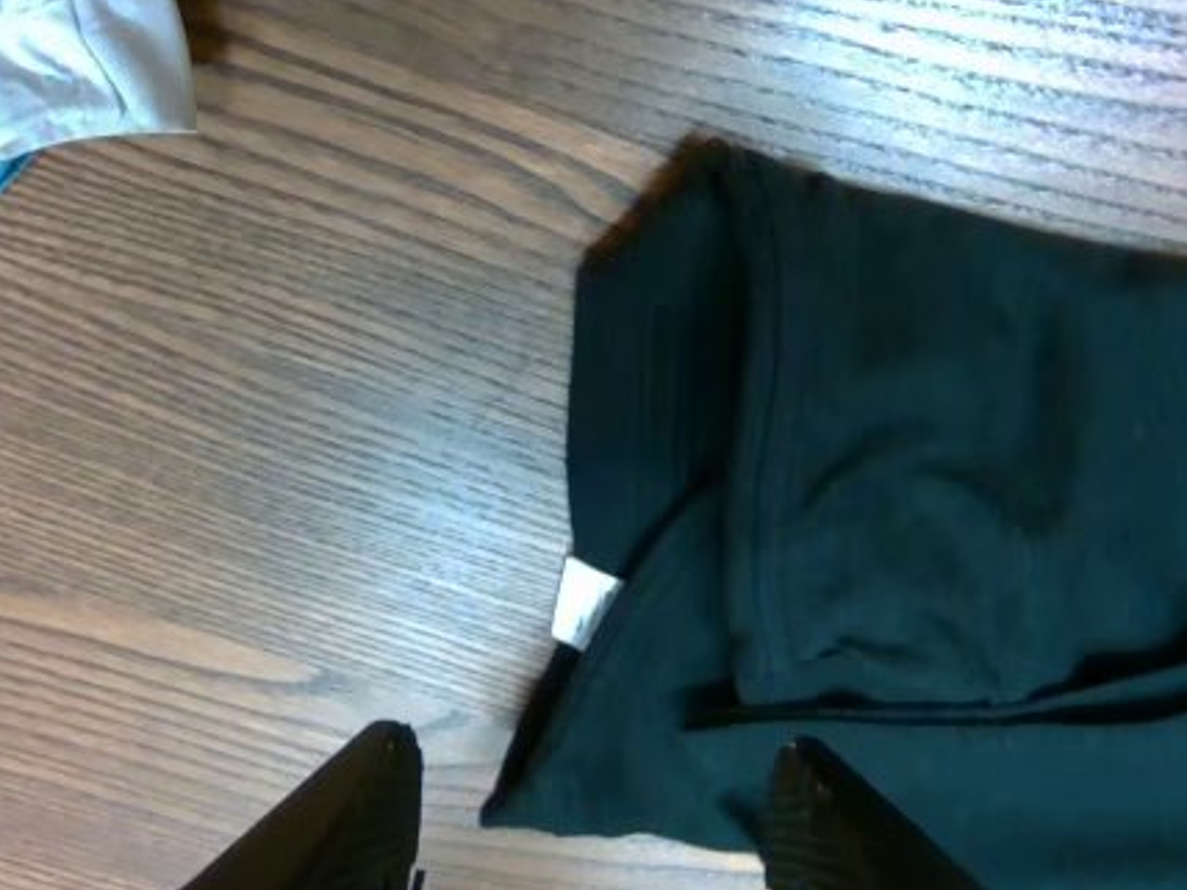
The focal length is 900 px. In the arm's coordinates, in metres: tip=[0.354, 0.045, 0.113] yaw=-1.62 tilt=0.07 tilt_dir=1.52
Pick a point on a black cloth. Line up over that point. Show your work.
Black cloth: at (1030, 500)
Spot straight below the gripper: (635, 374)
Gap right in the picture ≈ 0.088 m
Gap up in the picture ≈ -0.024 m
Picture right, in the arm's axes = (cos(yaw), sin(yaw)) = (cos(-1.62), sin(-1.62)) = (-0.049, -0.999)
Picture up, in the arm's axes = (-sin(yaw), cos(yaw)) = (0.999, -0.049)
Move = gap right * picture right + gap up * picture up = 0.088 * (-0.049, -0.999) + (-0.024) * (0.999, -0.049) = (-0.028, -0.087) m
New position = tip + move = (0.354, 0.045) + (-0.028, -0.087) = (0.326, -0.042) m
Distance to move = sqrt((-0.028)^2 + (-0.087)^2) = 0.091 m
Lined up to begin with (within 0.02 m)? 0.091 >= 0.02, so no
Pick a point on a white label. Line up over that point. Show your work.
White label: at (586, 586)
Spot straight below the gripper: (635, 374)
Gap right in the picture ≈ -0.011 m
Gap up in the picture ≈ -0.059 m
Picture right, in the arm's axes = (cos(yaw), sin(yaw)) = (cos(-1.62), sin(-1.62)) = (-0.049, -0.999)
Picture up, in the arm's axes = (-sin(yaw), cos(yaw)) = (0.999, -0.049)
Move = gap right * picture right + gap up * picture up = -0.011 * (-0.049, -0.999) + (-0.059) * (0.999, -0.049) = (-0.058, 0.014) m
New position = tip + move = (0.354, 0.045) + (-0.058, 0.014) = (0.296, 0.059) m
Distance to move = sqrt((-0.058)^2 + 0.014^2) = 0.060 m
Lined up to begin with (within 0.02 m)? 0.060 >= 0.02, so no
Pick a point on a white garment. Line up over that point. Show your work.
White garment: at (20, 56)
Spot straight below the gripper: (635, 374)
Gap right in the picture ≈ -0.103 m
Gap up in the picture ≈ 0.065 m
Picture right, in the arm's axes = (cos(yaw), sin(yaw)) = (cos(-1.62), sin(-1.62)) = (-0.049, -0.999)
Picture up, in the arm's axes = (-sin(yaw), cos(yaw)) = (0.999, -0.049)
Move = gap right * picture right + gap up * picture up = -0.103 * (-0.049, -0.999) + 0.065 * (0.999, -0.049) = (0.070, 0.100) m
New position = tip + move = (0.354, 0.045) + (0.070, 0.100) = (0.424, 0.145) m
Distance to move = sqrt(0.070^2 + 0.100^2) = 0.122 m
Lined up to begin with (within 0.02 m)? 0.122 >= 0.02, so no
